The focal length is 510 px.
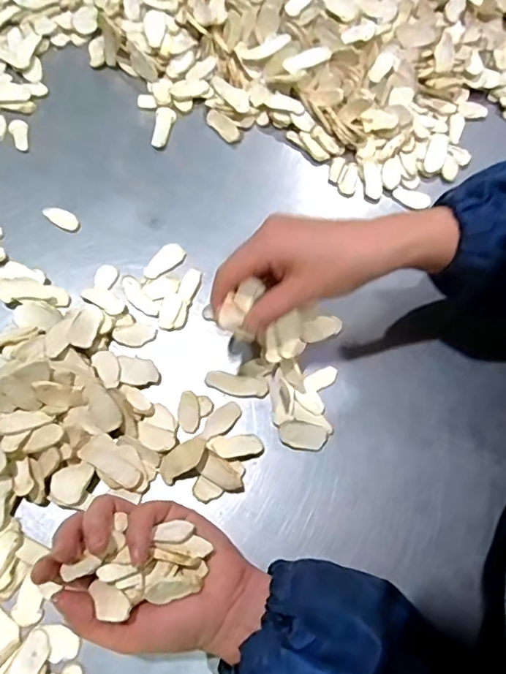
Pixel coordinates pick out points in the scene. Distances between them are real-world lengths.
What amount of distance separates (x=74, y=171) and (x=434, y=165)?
34.8 centimetres

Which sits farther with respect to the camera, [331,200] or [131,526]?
[331,200]

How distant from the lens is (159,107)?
20.36 inches

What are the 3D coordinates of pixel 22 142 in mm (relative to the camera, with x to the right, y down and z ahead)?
(-223, -188, 494)

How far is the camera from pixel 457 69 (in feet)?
1.72

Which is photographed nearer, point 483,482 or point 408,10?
point 483,482

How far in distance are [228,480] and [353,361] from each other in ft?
0.47

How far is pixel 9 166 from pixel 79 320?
0.19 m

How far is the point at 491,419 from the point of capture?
1.344 feet

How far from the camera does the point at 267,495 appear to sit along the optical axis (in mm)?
384

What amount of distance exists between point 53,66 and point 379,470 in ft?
1.69

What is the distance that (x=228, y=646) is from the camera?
12.13 inches

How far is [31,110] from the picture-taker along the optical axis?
20.25 inches

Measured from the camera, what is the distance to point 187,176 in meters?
0.49

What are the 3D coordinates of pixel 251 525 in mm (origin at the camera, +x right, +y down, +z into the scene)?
(-1, 139, 374)

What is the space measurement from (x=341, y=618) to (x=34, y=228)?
0.40 m

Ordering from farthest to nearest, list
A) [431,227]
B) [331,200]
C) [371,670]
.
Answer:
[331,200] > [431,227] > [371,670]

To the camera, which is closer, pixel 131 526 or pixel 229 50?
pixel 131 526

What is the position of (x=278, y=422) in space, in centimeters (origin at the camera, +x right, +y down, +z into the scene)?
(2.0, 6.7, 40.0)

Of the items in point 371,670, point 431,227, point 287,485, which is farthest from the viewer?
point 287,485

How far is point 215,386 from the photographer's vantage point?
16.13 inches

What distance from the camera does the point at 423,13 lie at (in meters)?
0.53

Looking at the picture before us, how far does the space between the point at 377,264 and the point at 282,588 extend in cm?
21.8
